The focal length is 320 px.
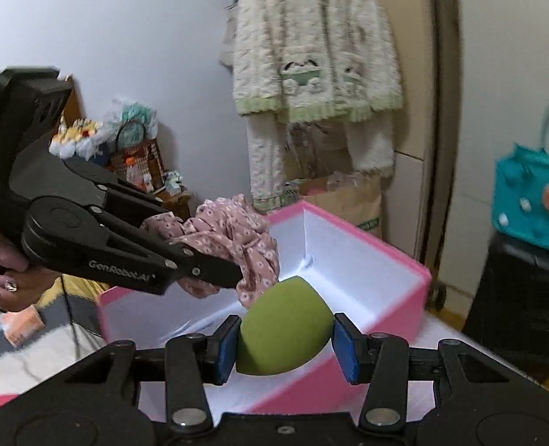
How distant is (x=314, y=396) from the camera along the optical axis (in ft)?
0.777

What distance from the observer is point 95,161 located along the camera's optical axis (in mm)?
1081

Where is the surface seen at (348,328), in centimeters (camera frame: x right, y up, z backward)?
(2.8, -3.9, -11.6)

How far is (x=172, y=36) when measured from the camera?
122.4 centimetres

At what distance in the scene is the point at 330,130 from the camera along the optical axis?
1379mm

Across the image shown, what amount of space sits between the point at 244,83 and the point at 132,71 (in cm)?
67.0

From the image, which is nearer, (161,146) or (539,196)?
(539,196)

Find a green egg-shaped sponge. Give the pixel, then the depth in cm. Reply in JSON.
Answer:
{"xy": [286, 331], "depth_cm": 12.4}

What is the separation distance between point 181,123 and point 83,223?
1.392 meters

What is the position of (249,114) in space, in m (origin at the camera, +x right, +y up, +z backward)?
(-0.073, 0.311, -0.900)

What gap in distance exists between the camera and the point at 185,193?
3.834 ft

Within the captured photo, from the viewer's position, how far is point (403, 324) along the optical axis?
29.3cm

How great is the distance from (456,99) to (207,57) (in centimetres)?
105.9

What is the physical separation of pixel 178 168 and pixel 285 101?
0.751 meters

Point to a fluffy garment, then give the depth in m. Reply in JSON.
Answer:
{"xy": [316, 54], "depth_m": 0.881}

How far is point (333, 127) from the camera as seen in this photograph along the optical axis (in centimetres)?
135.0

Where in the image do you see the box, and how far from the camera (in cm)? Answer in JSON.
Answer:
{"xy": [378, 261], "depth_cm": 35.1}

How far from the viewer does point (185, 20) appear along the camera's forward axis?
121.6 centimetres

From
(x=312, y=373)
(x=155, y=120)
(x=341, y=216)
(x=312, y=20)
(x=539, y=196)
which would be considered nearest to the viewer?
(x=312, y=373)

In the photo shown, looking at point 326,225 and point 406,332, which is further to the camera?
point 326,225
